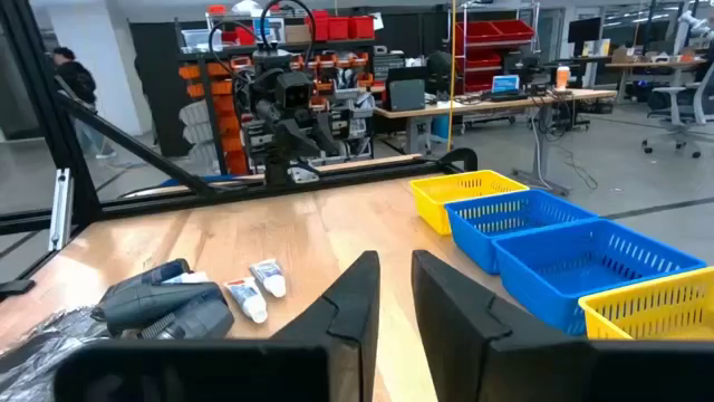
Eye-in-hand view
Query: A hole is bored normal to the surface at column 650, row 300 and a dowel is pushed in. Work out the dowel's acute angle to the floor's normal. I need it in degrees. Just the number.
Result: 84
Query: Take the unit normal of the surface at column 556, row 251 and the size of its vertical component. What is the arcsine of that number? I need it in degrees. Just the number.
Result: 7
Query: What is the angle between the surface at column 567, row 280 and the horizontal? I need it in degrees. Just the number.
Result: 3
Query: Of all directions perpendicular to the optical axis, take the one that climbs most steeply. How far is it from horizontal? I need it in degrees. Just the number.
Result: 69
